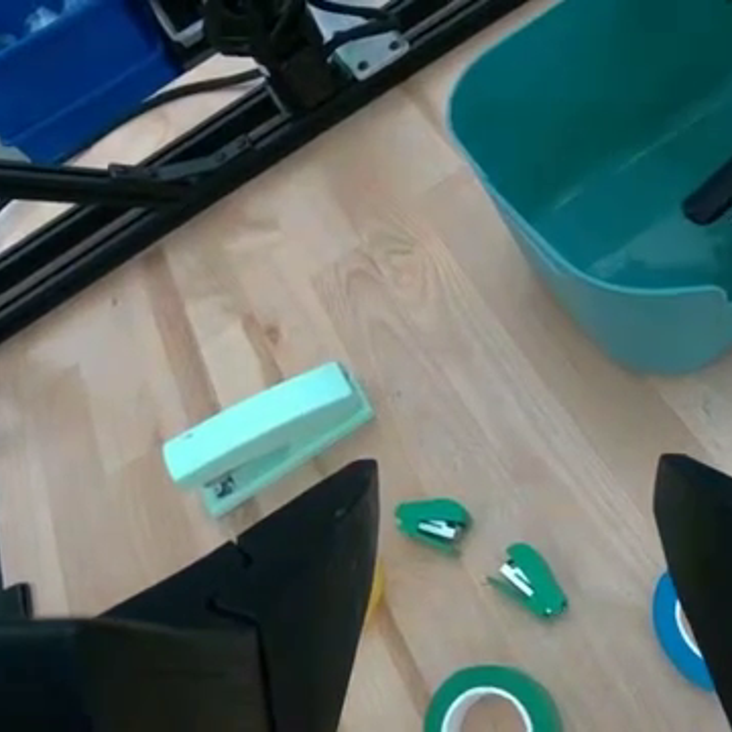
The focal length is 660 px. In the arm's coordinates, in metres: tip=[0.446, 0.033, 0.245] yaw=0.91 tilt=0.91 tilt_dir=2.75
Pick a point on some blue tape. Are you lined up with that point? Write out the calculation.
Blue tape: pixel (667, 641)
Where the gripper would land if lowered vertically: (644, 646)
Offset right in the image ≈ 0.012 m
Offset up in the image ≈ -0.001 m
Image right, in the arm's axes = (cos(yaw), sin(yaw)) = (cos(0.91), sin(0.91)) = (0.614, 0.790)
Image up, in the arm's axes = (-sin(yaw), cos(yaw)) = (-0.790, 0.614)
Move = offset right * image right + offset up * image up = 0.012 * (0.614, 0.790) + (-0.001) * (-0.790, 0.614) = (0.008, 0.009) m
Goal = tip + move = (0.446, 0.033) + (0.008, 0.009) = (0.454, 0.042) m
Length of the move = sqrt(0.008^2 + 0.009^2) = 0.012 m
Lined up (within 0.02 m)? 0.012 < 0.02, so yes
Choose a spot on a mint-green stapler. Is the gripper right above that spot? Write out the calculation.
Mint-green stapler: pixel (267, 436)
Where the gripper would land if lowered vertically: (644, 646)
Offset right in the image ≈ -0.190 m
Offset up in the image ≈ 0.112 m
Image right, in the arm's axes = (cos(yaw), sin(yaw)) = (cos(0.91), sin(0.91)) = (0.614, 0.790)
Image up, in the arm's axes = (-sin(yaw), cos(yaw)) = (-0.790, 0.614)
Move = offset right * image right + offset up * image up = -0.190 * (0.614, 0.790) + 0.112 * (-0.790, 0.614) = (-0.205, -0.081) m
Goal = tip + move = (0.446, 0.033) + (-0.205, -0.081) = (0.241, -0.048) m
Length of the move = sqrt((-0.205)^2 + (-0.081)^2) = 0.220 m
Lined up (within 0.02 m)? 0.220 >= 0.02, so no
